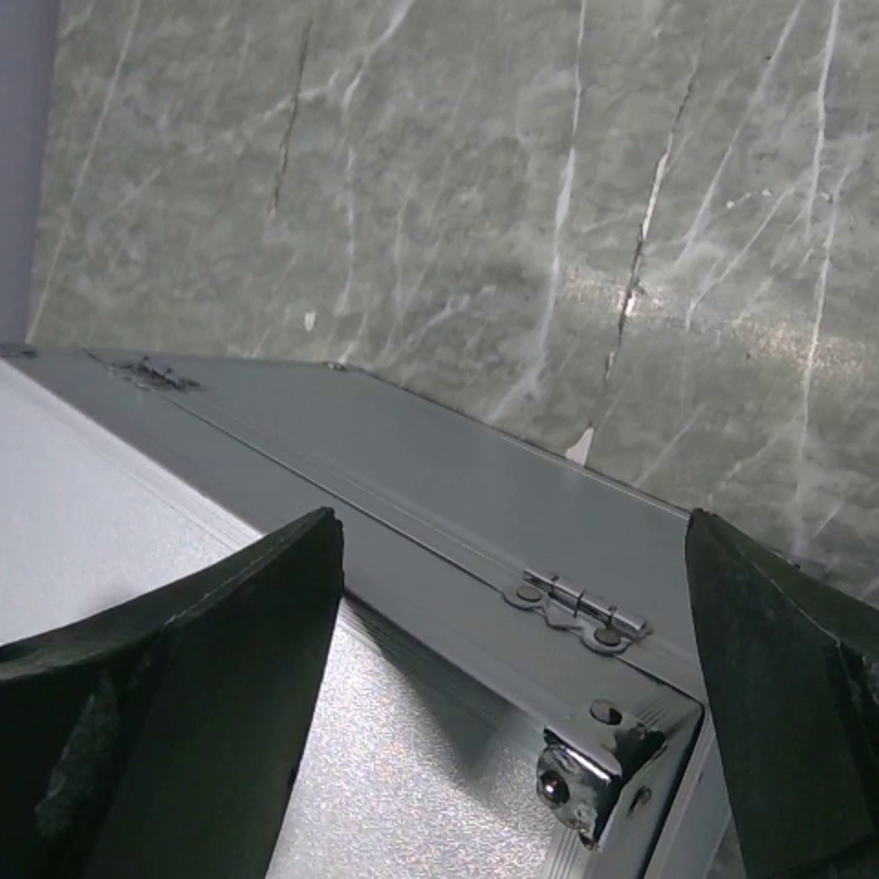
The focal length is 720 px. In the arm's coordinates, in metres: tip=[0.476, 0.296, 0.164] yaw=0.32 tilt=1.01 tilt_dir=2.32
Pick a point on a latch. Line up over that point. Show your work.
Latch: at (605, 627)
Going straight down, the gripper lands at: (736, 486)
Error right in the picture ≈ 0.009 m, ignoring height (the point only appears left of the landing spot because of the viewpoint)
Error up in the picture ≈ -0.025 m
Picture right, in the arm's axes = (cos(yaw), sin(yaw)) = (cos(0.32), sin(0.32)) = (0.949, 0.315)
Picture up, in the arm's axes = (-sin(yaw), cos(yaw)) = (-0.315, 0.949)
Move = error right · picture right + error up · picture up = 0.009 · (0.949, 0.315) + (-0.025) · (-0.315, 0.949) = (0.016, -0.021) m
New position = tip + move = (0.476, 0.296) + (0.016, -0.021) = (0.492, 0.275) m
Length of the move = √(0.016² + (-0.021)²) = 0.026 m
Lined up to begin with (within 0.02 m)? 0.026 ≥ 0.02, so no
